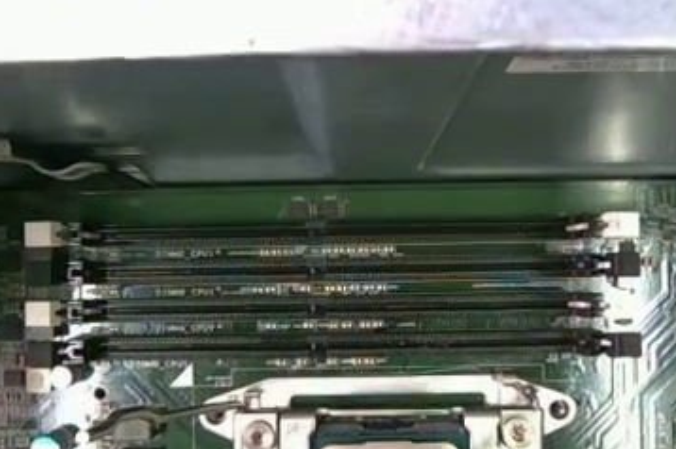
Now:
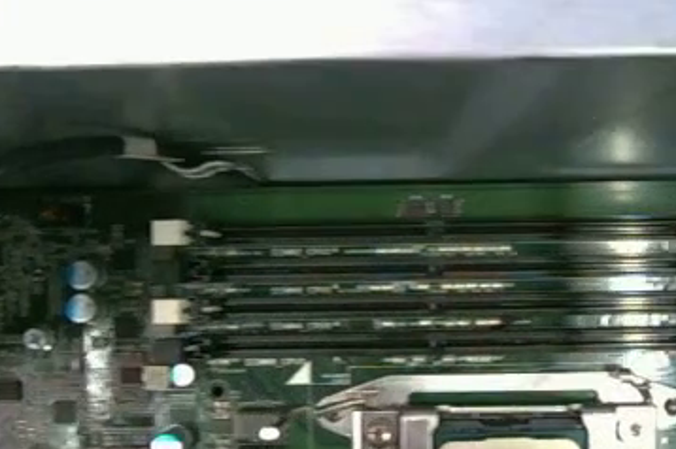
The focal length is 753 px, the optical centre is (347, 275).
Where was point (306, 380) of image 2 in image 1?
[189, 382]
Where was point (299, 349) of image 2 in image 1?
[181, 352]
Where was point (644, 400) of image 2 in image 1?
[529, 404]
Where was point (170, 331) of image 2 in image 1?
[47, 333]
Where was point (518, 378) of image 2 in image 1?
[401, 380]
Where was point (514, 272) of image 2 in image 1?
[397, 274]
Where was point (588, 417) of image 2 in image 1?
[470, 421]
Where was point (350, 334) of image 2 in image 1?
[232, 337]
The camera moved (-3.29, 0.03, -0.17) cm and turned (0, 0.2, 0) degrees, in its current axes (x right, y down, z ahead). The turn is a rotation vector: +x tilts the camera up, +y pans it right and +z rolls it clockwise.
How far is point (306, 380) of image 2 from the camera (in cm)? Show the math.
In image 1: (189, 382)
Lens distortion: small
Corrected for the turn = (189, 382) rotated by (0, -0.2, 0) degrees = (186, 382)
Disparity in x = 186 - 306 = -120 px
Pixels from centre = 186 - 347 = -161 px
Depth = (focal length * move right - pixels from centre * move ahead) / disparity = (753 * (-3.29) - (-161) * (-0.17)) / (-120) = (-2477.37 - 27.37) / (-120) = -2504.74 / (-120) = 20.9 cm
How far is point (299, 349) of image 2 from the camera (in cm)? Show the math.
In image 1: (181, 352)
Lens distortion: small
Corrected for the turn = (181, 352) rotated by (0, -0.2, 0) degrees = (178, 352)
Disparity in x = 178 - 299 = -121 px
Pixels from centre = 178 - 347 = -169 px
Depth = (focal length * move right - pixels from centre * move ahead) / disparity = (753 * (-3.29) - (-169) * (-0.17)) / (-121) = (-2477.37 - 28.73) / (-121) = -2506.1 / (-121) = 20.7 cm
